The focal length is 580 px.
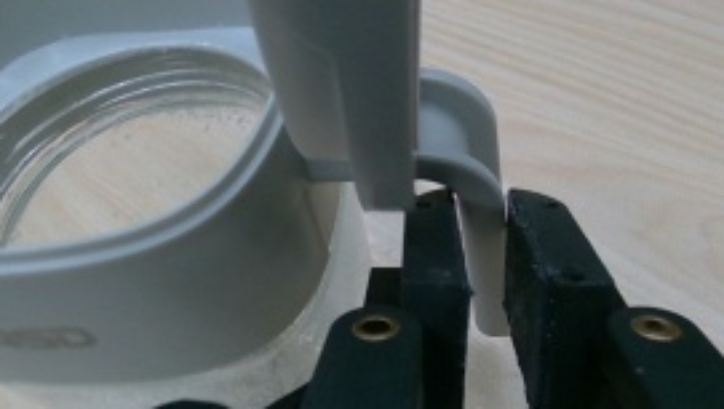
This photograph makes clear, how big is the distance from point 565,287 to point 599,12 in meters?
0.226

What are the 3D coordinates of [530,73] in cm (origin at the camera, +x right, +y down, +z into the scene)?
(7.1, -5.5, 23.7)

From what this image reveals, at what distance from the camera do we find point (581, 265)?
0.076 m

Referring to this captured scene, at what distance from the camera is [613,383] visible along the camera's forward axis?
65mm

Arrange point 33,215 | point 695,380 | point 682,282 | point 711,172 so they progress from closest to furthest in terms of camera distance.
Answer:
point 695,380, point 682,282, point 711,172, point 33,215

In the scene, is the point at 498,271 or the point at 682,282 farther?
the point at 682,282

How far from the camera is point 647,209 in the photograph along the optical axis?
187 millimetres

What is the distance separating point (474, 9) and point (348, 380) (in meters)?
0.242

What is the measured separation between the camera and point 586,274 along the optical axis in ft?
0.242

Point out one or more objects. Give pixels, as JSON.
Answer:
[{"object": "grey collar", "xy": [102, 268]}]

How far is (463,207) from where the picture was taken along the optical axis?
105mm

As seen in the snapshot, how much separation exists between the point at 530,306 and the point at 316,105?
41mm

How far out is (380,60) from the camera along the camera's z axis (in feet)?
0.226

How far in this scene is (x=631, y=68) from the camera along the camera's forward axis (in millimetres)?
231

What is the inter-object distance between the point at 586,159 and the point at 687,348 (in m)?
0.152

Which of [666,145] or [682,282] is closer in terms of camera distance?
[682,282]

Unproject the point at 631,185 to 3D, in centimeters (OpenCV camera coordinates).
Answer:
(9.5, -0.7, 19.4)

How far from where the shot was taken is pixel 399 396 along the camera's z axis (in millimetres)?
59
